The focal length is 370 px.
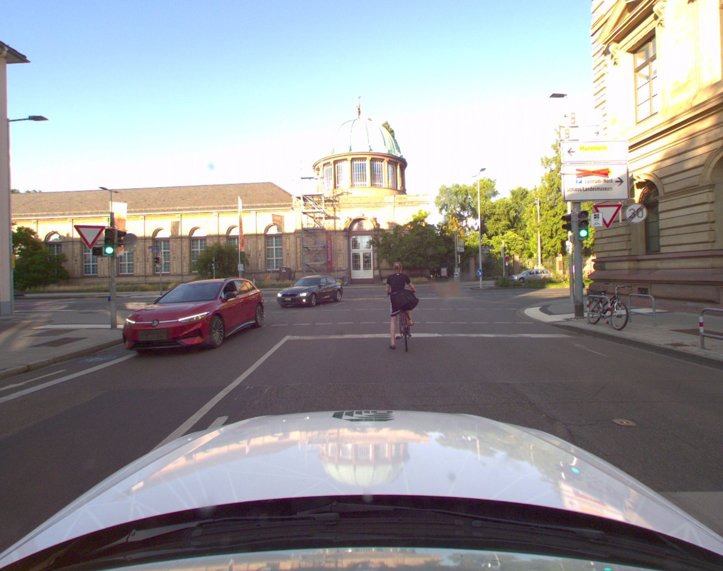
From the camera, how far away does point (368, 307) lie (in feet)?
53.8

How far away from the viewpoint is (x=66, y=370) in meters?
6.80

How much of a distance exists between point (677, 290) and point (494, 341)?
7.40 m

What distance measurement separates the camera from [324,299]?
18559mm

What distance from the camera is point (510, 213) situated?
7154cm

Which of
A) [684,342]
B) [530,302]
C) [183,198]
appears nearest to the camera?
[684,342]

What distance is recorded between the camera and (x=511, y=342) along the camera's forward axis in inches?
316

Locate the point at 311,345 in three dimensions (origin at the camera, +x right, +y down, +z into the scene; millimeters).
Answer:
(-1088, 1267, 7965)

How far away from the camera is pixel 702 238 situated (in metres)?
10.5

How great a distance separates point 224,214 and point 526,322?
140 ft

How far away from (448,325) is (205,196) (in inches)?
1873

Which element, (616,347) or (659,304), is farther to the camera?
(659,304)

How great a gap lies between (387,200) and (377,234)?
14.0ft

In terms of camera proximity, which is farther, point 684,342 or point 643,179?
point 643,179

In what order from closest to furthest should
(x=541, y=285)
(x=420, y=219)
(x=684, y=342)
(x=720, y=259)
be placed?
(x=684, y=342), (x=720, y=259), (x=541, y=285), (x=420, y=219)

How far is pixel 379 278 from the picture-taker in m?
44.2

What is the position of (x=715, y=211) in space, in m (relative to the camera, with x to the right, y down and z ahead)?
(9.75, -2.01, 10.23)

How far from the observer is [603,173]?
10.9m

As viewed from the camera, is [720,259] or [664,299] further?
[664,299]

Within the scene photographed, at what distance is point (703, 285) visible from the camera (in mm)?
10460

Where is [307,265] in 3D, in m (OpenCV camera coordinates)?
(-6.73, -2.46, 44.80)

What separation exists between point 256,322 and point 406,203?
36.0 meters

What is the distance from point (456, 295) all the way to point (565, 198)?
11.7 metres
